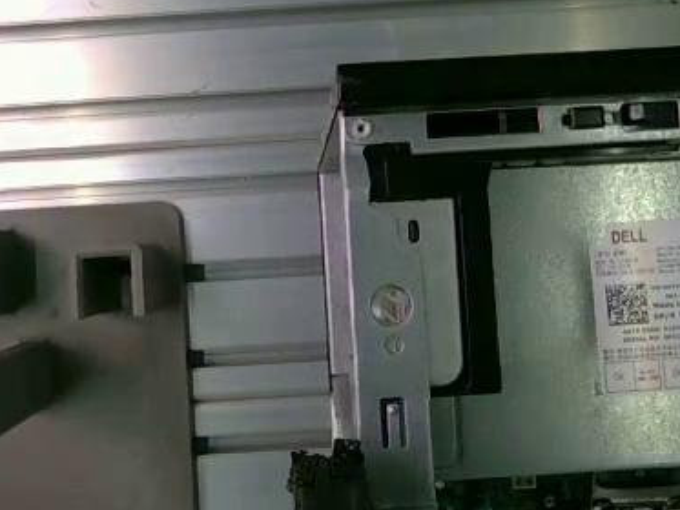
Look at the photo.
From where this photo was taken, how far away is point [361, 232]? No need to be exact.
That's 17 cm.

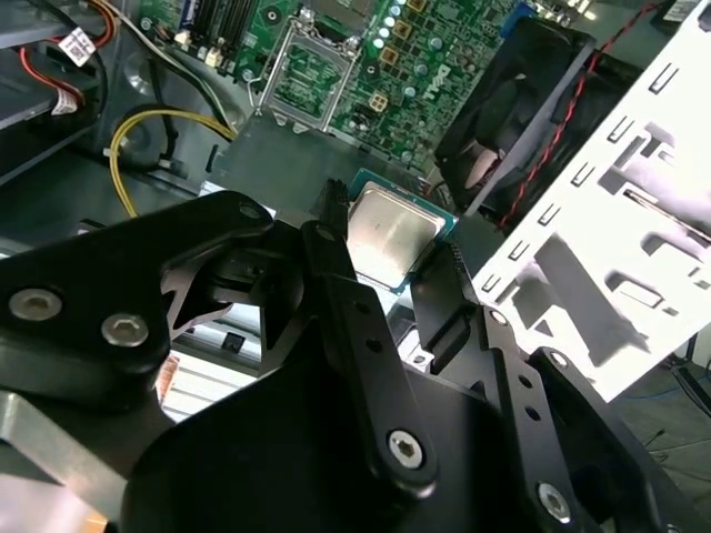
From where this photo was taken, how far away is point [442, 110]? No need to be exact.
That's 33 cm.

